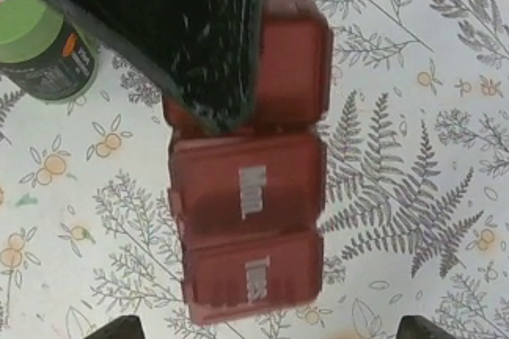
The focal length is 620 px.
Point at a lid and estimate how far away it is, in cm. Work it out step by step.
Pixel: (233, 281)
Edges: (184, 289), (322, 265)
Apparent size = √((322 − 184)² + (289 − 265)²) = 140 px
Actual size ≈ 3.9 cm
Distance from the camera = focal length × actual size / apparent size = 620 × 3.9 / 140 = 17.3 cm
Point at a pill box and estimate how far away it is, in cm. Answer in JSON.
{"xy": [296, 38], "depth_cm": 13.6}
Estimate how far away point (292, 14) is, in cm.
13.6
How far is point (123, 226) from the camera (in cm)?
36.9
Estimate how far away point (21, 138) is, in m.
0.364
